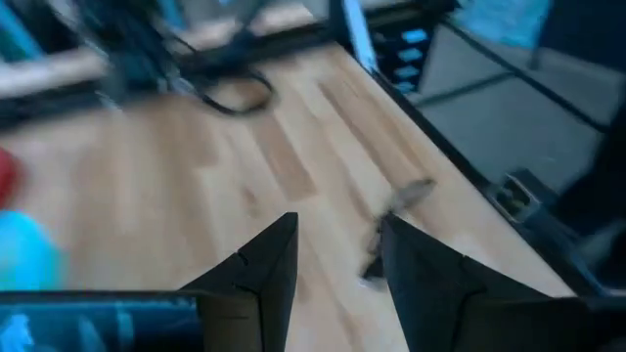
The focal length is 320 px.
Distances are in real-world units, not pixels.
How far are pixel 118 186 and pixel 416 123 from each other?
43.1cm

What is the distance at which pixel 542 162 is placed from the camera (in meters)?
1.635

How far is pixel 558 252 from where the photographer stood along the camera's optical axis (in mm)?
340

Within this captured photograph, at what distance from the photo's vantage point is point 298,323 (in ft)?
1.015

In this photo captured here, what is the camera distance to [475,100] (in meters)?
1.994

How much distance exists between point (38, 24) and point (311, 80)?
1.678 m

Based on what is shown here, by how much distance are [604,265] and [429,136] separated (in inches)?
9.69

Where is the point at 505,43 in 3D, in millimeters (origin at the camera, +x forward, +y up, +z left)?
(2540, 1100, -1538)

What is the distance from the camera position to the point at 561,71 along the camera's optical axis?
2.185m

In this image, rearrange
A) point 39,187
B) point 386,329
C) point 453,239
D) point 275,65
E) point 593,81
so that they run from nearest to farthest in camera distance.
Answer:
point 386,329 → point 453,239 → point 39,187 → point 275,65 → point 593,81

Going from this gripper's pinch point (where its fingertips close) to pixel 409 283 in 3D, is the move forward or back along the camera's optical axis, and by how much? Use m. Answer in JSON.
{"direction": "back", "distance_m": 0.027}

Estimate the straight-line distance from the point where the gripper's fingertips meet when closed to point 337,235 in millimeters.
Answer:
263

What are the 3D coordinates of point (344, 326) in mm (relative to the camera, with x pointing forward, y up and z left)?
(307, -143, -29)

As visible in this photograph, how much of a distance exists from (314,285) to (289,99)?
0.315m

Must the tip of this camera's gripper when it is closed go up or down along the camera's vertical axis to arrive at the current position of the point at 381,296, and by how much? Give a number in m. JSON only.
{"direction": "down", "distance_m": 0.102}

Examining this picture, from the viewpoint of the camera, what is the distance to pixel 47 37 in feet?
4.946

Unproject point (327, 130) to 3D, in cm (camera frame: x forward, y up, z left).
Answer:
(47.7, 7.3, -1.8)

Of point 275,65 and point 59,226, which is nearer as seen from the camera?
point 59,226

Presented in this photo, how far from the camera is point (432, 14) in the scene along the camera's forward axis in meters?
0.681

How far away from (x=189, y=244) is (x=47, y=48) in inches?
67.54

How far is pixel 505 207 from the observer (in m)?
0.367

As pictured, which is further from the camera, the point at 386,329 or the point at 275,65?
the point at 275,65

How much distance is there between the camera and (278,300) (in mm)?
71

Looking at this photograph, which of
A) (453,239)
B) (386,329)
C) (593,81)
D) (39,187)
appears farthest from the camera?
(593,81)

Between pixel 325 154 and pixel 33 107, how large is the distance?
0.473 metres

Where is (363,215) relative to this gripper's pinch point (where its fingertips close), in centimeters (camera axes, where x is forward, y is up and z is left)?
(27.4, -2.5, -4.8)

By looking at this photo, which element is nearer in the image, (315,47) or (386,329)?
(386,329)
